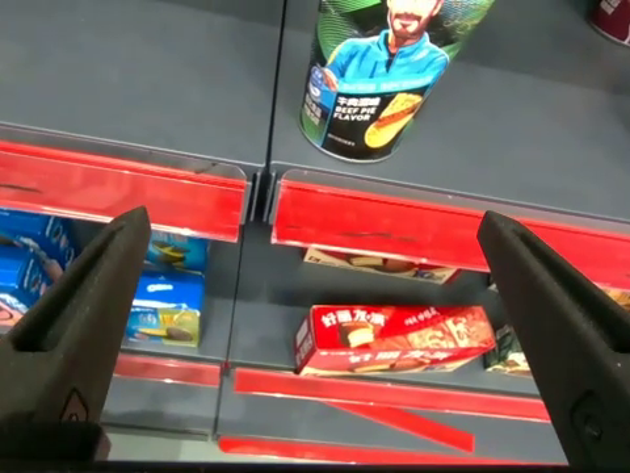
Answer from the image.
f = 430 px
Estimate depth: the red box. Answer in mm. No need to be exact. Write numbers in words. Five hundred thirty-two millimetres
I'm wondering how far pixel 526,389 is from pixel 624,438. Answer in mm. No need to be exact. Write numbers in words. Six hundred seventy-one millimetres
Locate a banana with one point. Not in frame
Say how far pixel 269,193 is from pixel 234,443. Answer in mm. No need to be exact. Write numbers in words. Seven hundred fifty-six millimetres
